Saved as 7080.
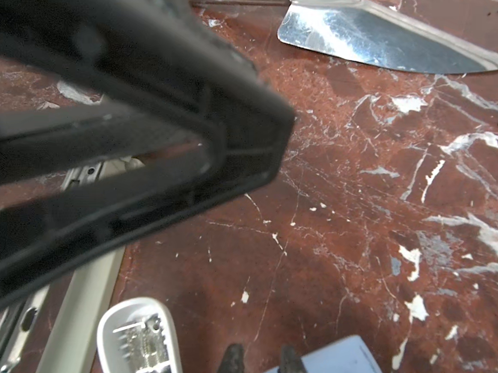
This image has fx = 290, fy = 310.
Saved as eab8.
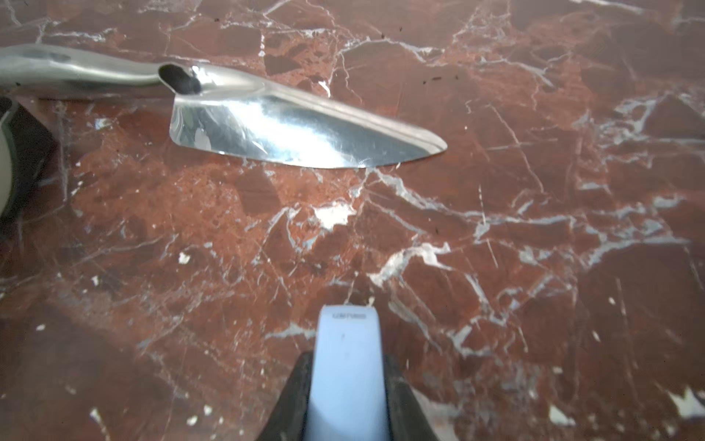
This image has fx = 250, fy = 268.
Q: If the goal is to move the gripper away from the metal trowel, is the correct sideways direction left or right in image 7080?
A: Left.
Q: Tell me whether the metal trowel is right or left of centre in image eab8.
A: Left.
